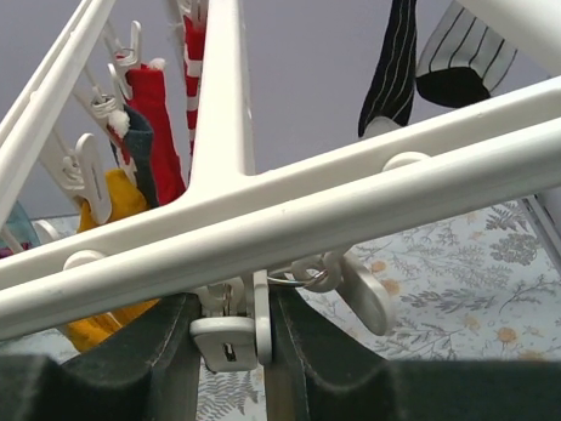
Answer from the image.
Depth-wise, the point at column 420, row 115 or the point at column 295, row 313: which comes first? Answer in a sentence.
The nearer one is the point at column 295, row 313.
Depth-wise, the point at column 45, row 98 or the point at column 81, row 194: which comes first? Answer in a sentence.
The nearer one is the point at column 45, row 98.
Depth-wise, the point at column 324, row 215 or the point at column 60, row 168: which comes first? Answer in a sentence.
The nearer one is the point at column 324, row 215.
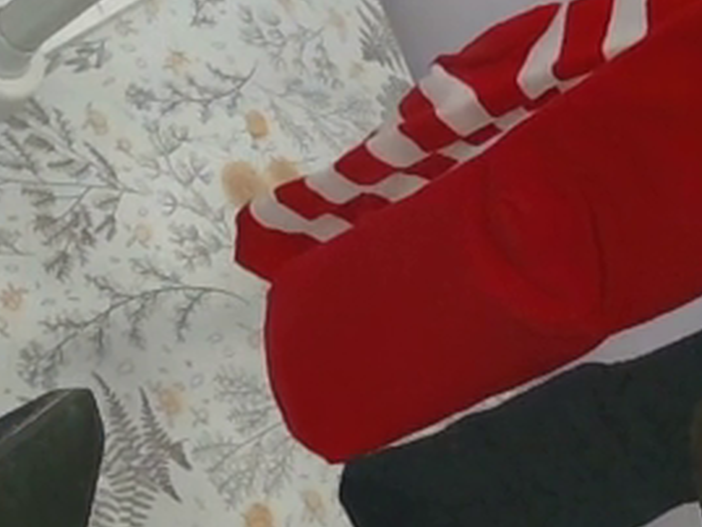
Depth-wise, the point at column 178, row 272 or the point at column 601, row 3: which comes first? Answer in a sentence.
The nearer one is the point at column 601, row 3.
Depth-wise, the point at column 35, row 157 or the point at column 640, row 58: which comes first? Answer in a sentence.
The nearer one is the point at column 640, row 58.
